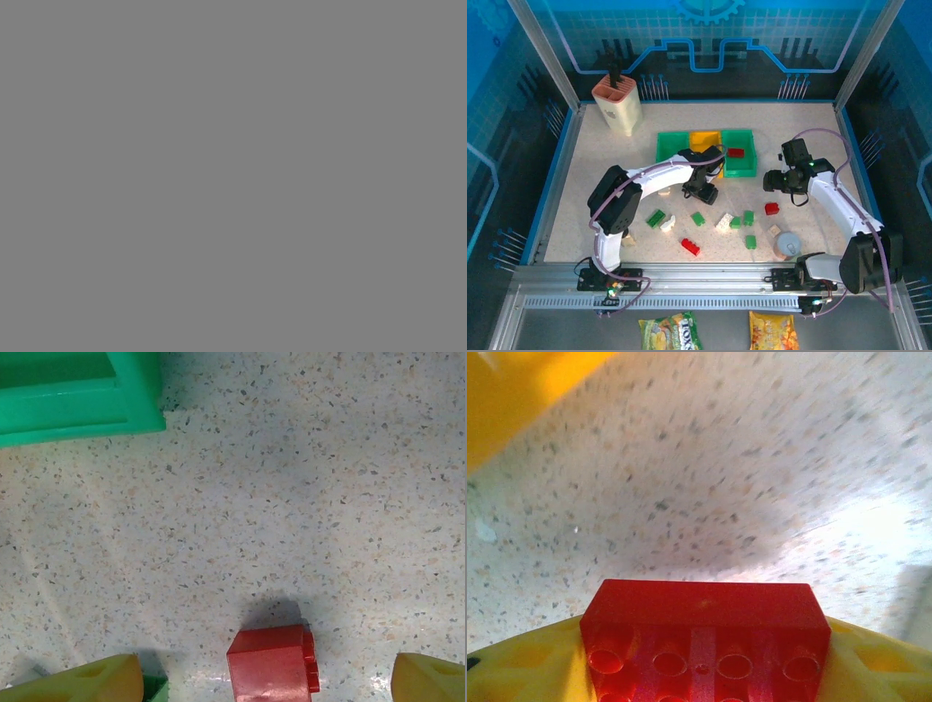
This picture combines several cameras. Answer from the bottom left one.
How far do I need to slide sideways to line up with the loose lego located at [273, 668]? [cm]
Right 0.5 cm.
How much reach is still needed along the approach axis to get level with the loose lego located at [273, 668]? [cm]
About 5.9 cm.
